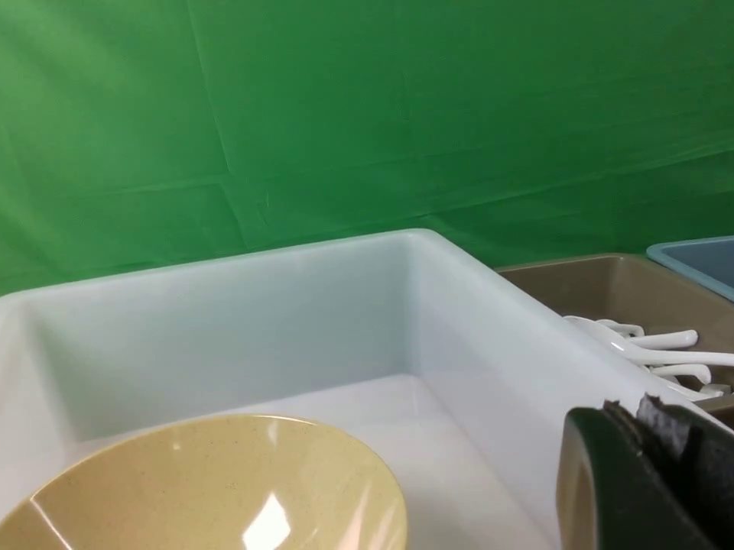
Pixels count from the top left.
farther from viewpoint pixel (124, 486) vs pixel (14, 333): pixel (14, 333)
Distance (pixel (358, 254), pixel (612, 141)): 29.4 centimetres
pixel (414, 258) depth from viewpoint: 67.0 centimetres
